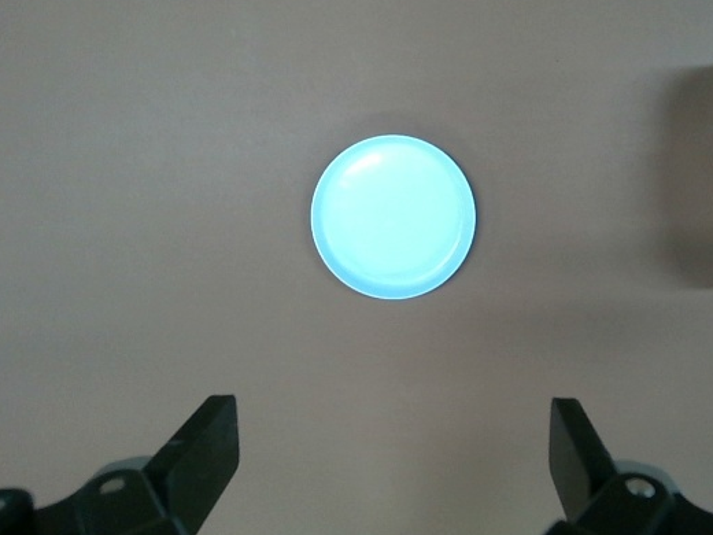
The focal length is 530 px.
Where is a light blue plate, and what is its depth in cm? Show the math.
Pixel: (392, 214)
Opposite edges: (311, 217), (475, 217)
Size in pixels = 475 - 311 = 164 px
Actual size ~ 18.6 cm
Depth = focal length * actual size / size in pixels = 530 * 18.6 / 164 = 60.1 cm
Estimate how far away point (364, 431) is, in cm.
64.1
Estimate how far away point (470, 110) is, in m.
0.61
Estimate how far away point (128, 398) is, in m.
0.64
